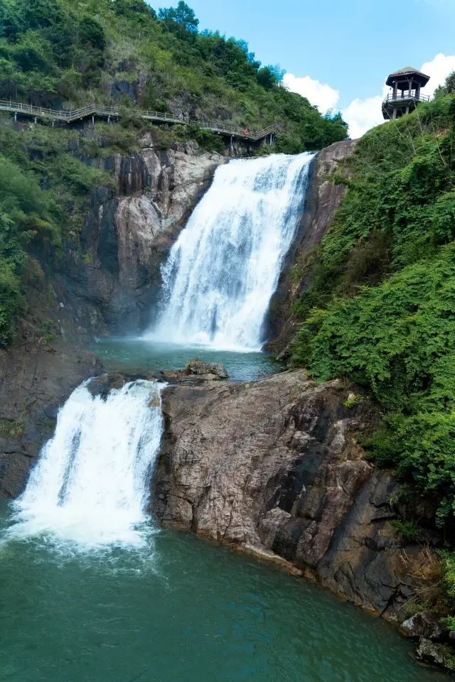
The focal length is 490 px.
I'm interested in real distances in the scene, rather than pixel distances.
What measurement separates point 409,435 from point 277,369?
799 cm

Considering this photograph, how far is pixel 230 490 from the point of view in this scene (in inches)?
492

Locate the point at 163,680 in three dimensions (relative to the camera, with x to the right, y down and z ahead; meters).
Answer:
(-1.06, 5.59, 8.11)

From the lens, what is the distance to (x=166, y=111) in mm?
38938

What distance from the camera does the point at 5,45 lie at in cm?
3562

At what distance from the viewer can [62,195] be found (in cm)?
2839

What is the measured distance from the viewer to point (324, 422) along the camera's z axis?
12016mm

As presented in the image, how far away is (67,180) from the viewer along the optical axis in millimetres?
28734

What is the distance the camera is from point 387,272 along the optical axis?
593 inches

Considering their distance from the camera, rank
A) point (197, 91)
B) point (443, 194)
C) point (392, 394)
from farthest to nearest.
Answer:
point (197, 91)
point (443, 194)
point (392, 394)

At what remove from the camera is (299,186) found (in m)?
26.1

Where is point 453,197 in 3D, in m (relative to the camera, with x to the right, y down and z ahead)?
(6.05, -3.85, 13.17)

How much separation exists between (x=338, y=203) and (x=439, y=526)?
57.6 ft

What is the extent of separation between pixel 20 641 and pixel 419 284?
1150 cm

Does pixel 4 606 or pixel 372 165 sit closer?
pixel 4 606

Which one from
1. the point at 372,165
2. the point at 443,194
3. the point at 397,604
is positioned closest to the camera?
the point at 397,604

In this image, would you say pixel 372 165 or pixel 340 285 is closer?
pixel 340 285

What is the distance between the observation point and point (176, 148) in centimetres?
3300

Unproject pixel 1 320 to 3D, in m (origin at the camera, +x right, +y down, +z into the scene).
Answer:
(-7.84, -0.70, 17.11)

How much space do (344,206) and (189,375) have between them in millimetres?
9655

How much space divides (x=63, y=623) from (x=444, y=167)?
15.1 meters

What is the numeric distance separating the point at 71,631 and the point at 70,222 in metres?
23.4

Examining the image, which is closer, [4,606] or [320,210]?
[4,606]
